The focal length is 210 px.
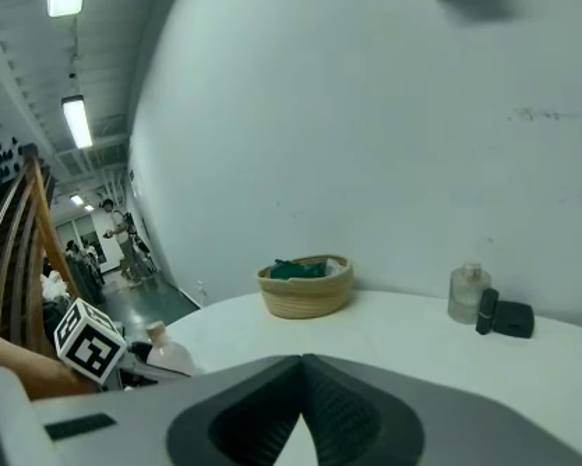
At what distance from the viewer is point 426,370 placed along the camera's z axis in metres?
0.225

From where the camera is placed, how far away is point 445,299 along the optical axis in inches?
13.58

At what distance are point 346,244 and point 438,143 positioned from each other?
0.953ft

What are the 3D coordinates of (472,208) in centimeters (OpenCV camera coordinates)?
(29.4, -4.5, 27.9)

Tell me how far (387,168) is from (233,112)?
54.2 cm

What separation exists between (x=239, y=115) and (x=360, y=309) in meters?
0.663

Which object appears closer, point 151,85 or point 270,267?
point 270,267

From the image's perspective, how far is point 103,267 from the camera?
375.2 cm

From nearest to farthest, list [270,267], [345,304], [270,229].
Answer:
[345,304] → [270,267] → [270,229]

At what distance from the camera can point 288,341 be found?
365 mm

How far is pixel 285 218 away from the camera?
2.059ft

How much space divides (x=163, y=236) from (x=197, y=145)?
163.4 cm

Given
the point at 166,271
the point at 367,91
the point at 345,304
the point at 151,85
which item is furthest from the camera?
the point at 166,271

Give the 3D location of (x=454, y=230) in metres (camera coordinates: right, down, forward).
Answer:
(0.282, -0.008, 0.310)

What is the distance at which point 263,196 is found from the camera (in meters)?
0.671

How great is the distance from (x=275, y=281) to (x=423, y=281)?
30.5 centimetres

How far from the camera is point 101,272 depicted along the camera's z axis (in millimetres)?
3731

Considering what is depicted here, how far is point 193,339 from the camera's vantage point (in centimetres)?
42.7

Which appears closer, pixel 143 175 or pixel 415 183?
pixel 415 183

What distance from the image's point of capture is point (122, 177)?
3.574m

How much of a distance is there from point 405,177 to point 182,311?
2.502 m

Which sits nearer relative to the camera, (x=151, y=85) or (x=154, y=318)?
(x=151, y=85)

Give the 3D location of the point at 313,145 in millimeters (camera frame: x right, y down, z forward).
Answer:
(51, -204, 476)
